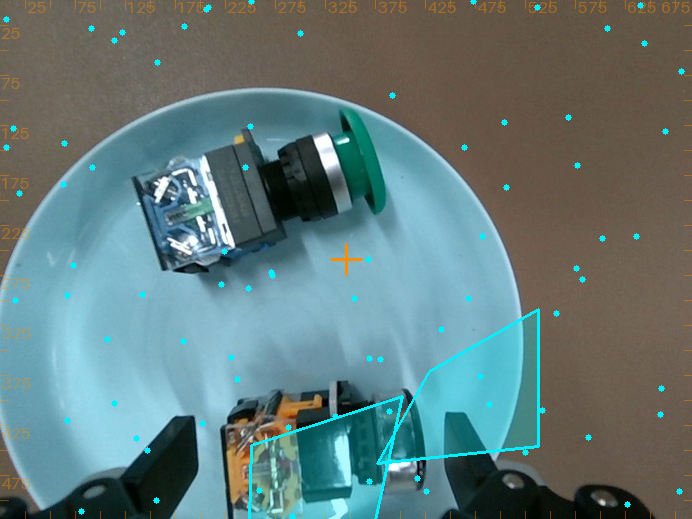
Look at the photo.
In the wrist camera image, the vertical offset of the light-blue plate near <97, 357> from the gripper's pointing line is 2.7 centimetres up.
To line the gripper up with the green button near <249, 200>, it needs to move 2.2 centimetres left.
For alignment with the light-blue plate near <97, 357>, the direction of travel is left.
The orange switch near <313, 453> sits 2.5 centimetres from the gripper's fingertips.
